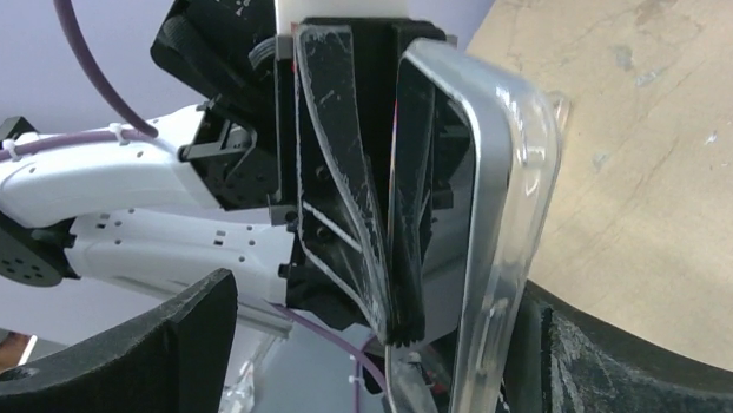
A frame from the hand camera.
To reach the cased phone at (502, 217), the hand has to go right.
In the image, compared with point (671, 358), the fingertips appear higher.
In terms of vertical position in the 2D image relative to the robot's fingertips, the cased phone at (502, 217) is further up.
